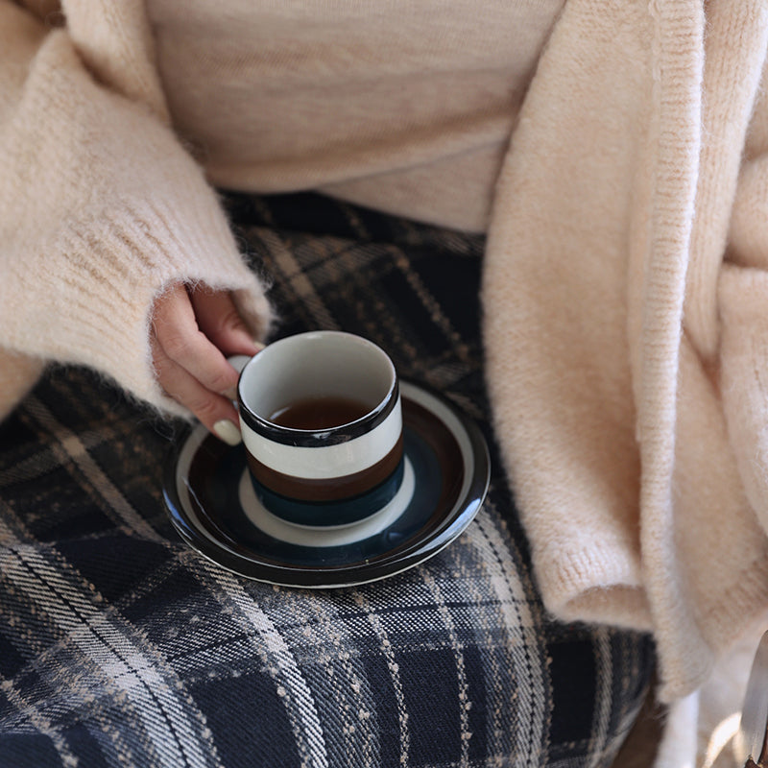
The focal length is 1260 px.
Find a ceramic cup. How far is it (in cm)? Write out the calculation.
Pixel: (322, 427)
Endpoints: (308, 333), (335, 525)
Span in pixels = √((335 − 308)² + (525 − 333)²) = 194 px
Physical span ≈ 8.8 cm
Distance from the camera = focal length × physical span / span in pixels = 1260 × 8.8 / 194 = 57.2 cm
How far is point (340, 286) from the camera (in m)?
0.681
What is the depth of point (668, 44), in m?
0.548
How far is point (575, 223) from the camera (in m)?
0.632
